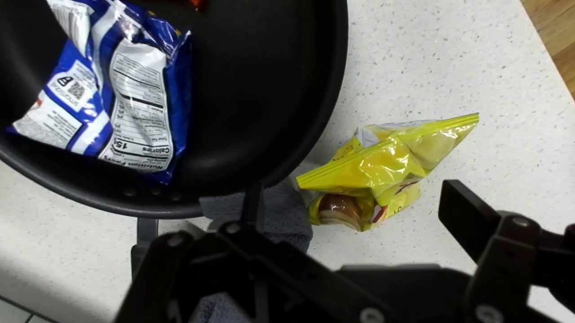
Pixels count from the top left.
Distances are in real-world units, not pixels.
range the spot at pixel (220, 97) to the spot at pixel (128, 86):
71 millimeters.
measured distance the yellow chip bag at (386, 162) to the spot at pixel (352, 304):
151 millimeters.
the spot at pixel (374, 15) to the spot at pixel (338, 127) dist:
97 millimeters.
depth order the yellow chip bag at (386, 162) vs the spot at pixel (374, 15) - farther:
The spot at pixel (374, 15).
